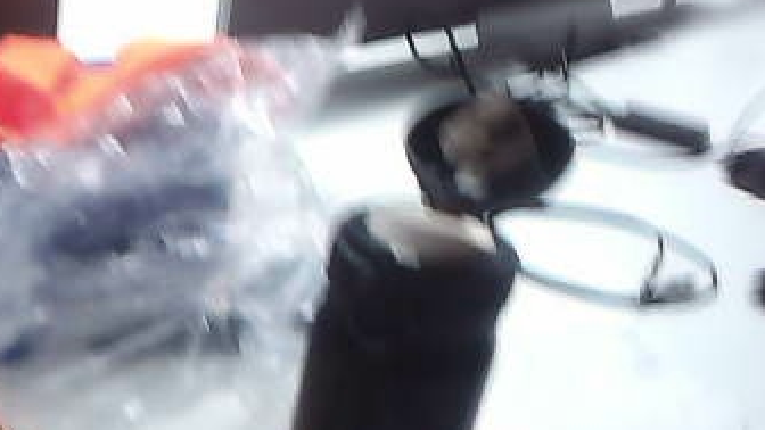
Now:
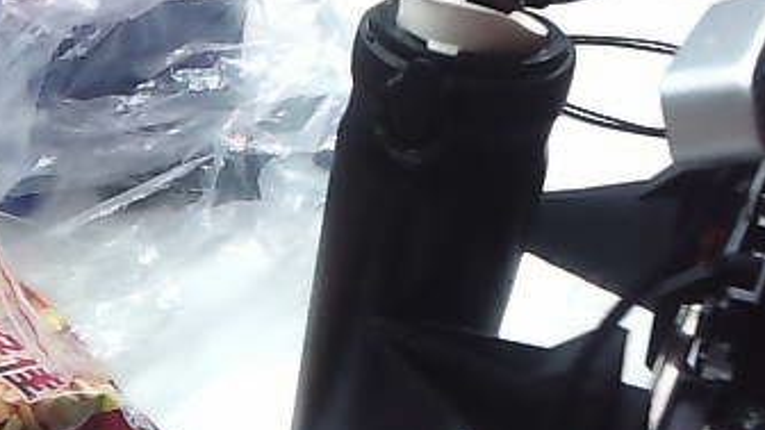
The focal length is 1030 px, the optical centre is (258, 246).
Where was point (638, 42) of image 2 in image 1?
[602, 211]
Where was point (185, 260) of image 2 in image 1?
[167, 412]
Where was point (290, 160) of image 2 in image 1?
[268, 321]
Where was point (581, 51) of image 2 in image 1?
[545, 218]
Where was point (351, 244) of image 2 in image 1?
[318, 416]
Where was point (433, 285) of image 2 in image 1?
out of view
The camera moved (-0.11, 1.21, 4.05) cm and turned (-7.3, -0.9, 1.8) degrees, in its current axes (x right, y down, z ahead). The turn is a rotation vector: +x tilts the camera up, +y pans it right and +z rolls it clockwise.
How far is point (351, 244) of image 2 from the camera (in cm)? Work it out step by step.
Match in image 1: (318, 416)
Lens distortion: small
With the camera's turn undone = (318, 416) rotated by (7.3, 0.9, -1.8) degrees = (337, 281)
Parallax in y = 281 - 244 = 37 px
Pixels from centre = 281 - 246 = 35 px
Depth = (focal length * move down - pixels from centre * move ahead) / parallax = (1030 * 1.21 - 35 * 4.05) / 37 = (1246.3 - 141.75) / 37 = 1104.55 / 37 = 29.9 cm
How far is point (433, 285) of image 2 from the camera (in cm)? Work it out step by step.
Match in image 1: out of view, so can't triangulate
Depth ~ 30.3 cm
